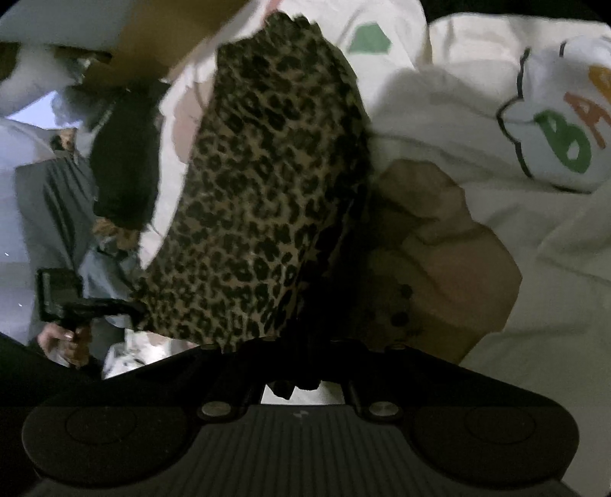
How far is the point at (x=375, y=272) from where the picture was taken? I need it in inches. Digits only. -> 7.2
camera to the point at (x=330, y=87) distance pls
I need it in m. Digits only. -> 0.202
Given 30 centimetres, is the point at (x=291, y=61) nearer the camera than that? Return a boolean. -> true
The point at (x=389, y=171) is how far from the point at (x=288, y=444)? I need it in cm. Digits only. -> 17.1
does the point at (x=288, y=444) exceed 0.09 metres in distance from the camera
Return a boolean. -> false
